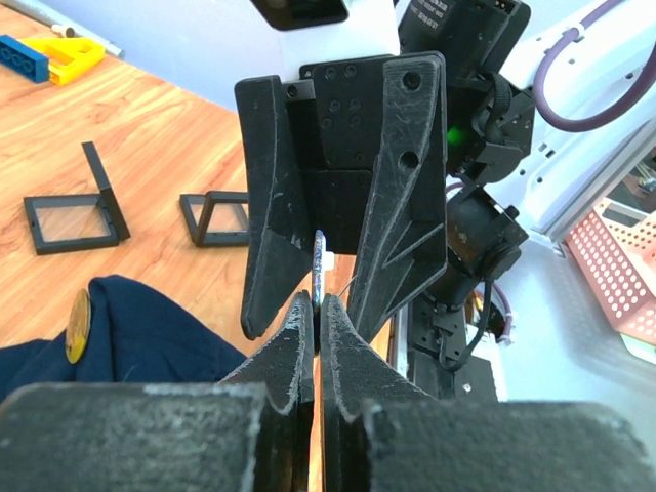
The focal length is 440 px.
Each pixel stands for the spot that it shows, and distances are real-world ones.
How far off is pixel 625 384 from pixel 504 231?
0.31 m

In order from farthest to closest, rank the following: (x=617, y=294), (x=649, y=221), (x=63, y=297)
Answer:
(x=649, y=221), (x=617, y=294), (x=63, y=297)

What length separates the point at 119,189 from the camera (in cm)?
47.9

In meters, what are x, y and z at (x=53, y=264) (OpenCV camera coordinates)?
(-0.239, 0.016, 0.380)

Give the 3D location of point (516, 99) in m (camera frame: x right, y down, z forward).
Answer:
(0.136, -0.106, 0.321)

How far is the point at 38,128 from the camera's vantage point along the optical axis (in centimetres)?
49.8

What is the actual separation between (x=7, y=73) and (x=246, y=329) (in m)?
0.58

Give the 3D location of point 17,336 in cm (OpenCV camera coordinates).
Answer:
(-23.2, 6.8, 32.5)

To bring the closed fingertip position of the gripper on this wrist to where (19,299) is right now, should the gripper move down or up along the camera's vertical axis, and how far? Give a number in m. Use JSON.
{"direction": "down", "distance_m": 0.024}

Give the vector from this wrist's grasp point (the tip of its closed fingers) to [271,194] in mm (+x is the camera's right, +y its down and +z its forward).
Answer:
(-23, -42, 54)

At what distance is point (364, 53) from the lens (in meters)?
0.21

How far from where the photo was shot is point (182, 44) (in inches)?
28.06

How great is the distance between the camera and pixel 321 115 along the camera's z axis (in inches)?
8.38

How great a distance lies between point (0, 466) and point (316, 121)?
0.20m

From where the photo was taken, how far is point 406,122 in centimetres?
18.4

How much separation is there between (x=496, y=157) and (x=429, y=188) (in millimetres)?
140

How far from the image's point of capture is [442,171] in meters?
0.20

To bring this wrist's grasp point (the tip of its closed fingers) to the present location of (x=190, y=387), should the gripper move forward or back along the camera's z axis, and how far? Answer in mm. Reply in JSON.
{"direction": "back", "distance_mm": 114}

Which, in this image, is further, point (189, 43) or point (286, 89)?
point (189, 43)

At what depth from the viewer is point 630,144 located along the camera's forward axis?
0.69 meters

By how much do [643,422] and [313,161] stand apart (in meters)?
0.56

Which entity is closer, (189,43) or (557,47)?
(557,47)

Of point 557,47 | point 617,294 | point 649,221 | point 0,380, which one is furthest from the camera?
point 649,221

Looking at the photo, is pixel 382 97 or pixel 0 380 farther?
pixel 0 380

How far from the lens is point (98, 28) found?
0.72 m

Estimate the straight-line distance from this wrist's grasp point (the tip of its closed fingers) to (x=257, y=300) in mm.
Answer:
49
